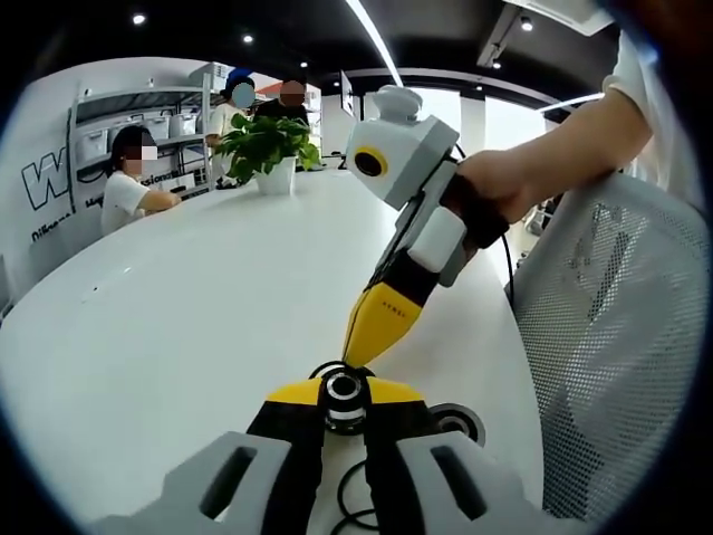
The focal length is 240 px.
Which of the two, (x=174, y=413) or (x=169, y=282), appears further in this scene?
(x=169, y=282)

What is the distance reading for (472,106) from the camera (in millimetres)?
4137

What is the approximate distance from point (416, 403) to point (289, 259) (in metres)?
0.258

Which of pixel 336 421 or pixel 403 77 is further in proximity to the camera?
pixel 403 77

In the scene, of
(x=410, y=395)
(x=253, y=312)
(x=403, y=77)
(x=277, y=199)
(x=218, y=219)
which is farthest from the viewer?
(x=403, y=77)

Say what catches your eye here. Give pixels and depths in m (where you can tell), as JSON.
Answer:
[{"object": "potted plant", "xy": [266, 146], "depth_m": 0.640}, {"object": "small metal wheel", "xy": [344, 400], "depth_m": 0.109}, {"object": "black rubber ring", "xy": [331, 366]}]

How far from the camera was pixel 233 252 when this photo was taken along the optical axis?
12.75 inches

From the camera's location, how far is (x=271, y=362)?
15.4 centimetres

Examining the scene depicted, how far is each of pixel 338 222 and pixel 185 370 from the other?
14.33 inches

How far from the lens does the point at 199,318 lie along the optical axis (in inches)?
7.46

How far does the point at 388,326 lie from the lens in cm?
11.4

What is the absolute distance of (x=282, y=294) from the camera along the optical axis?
0.764 ft

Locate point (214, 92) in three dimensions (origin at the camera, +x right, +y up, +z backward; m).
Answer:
(-1.540, 1.942, -1.693)

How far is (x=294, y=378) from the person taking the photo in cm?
14.3

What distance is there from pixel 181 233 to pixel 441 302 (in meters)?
0.537

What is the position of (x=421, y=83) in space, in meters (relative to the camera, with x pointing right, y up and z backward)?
(1.529, 4.304, -4.115)

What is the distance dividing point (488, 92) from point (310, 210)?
6.020m

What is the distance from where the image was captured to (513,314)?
8.54 inches
